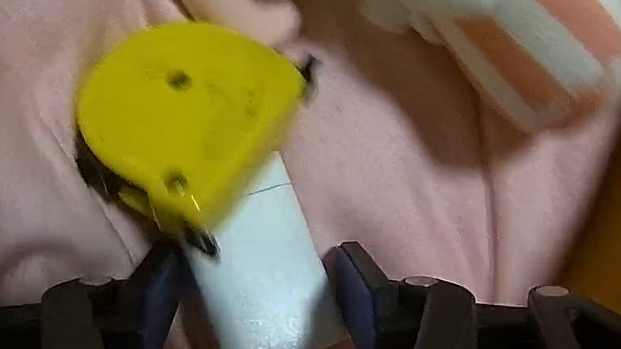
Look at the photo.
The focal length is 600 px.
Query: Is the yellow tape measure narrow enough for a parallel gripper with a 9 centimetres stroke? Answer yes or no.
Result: Yes
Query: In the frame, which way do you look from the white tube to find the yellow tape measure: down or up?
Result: Up
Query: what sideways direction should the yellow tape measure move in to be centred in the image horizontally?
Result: Right
